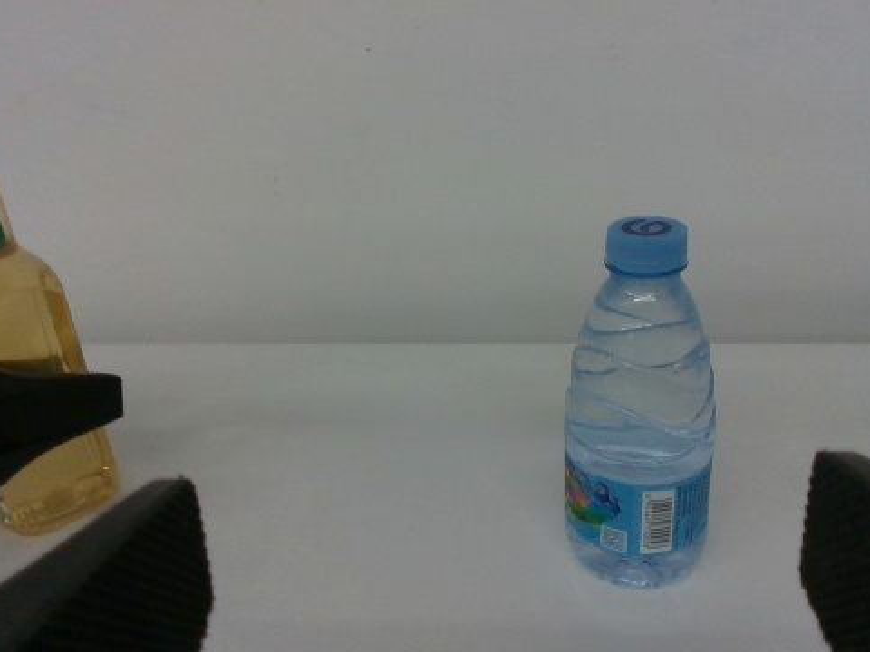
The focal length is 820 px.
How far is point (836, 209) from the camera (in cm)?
60.8
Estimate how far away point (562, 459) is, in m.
0.477
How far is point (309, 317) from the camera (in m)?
0.682
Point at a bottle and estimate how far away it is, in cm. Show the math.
Location: (640, 397)
Opposite edges: (640, 218), (640, 587)
Size in the image = 587 - 218 = 369 px
True size ≈ 16.4 cm
Depth = focal length * true size / size in the image = 820 * 16.4 / 369 = 36.4 cm
